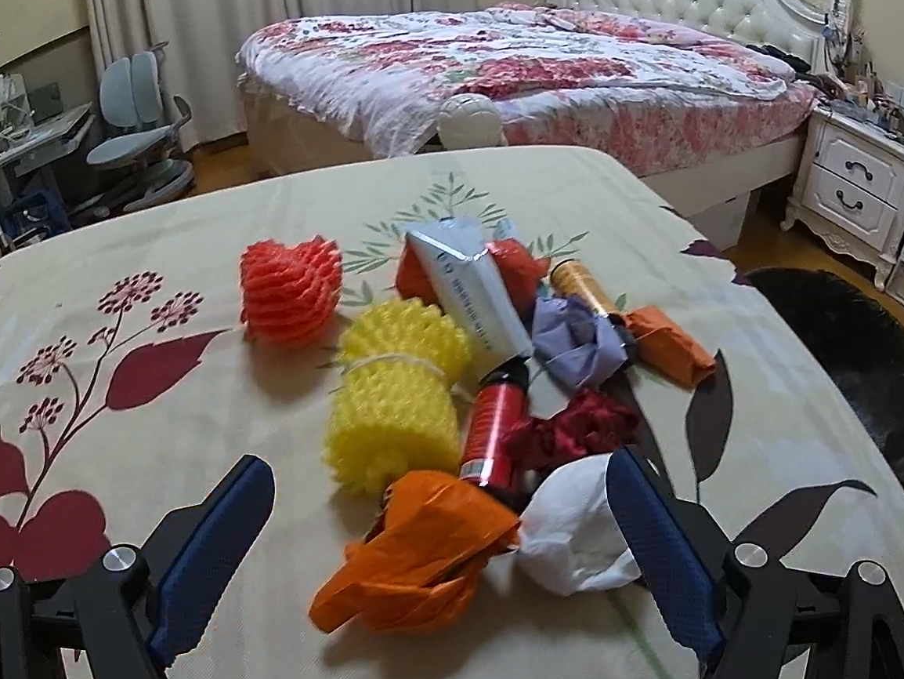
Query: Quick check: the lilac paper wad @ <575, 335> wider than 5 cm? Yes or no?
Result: no
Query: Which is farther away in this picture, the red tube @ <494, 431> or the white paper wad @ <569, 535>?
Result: It's the red tube.
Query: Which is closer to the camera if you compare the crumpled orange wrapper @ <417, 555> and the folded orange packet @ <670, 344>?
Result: The crumpled orange wrapper, it seems.
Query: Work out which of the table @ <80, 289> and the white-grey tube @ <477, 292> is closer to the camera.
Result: The white-grey tube is nearer the lens.
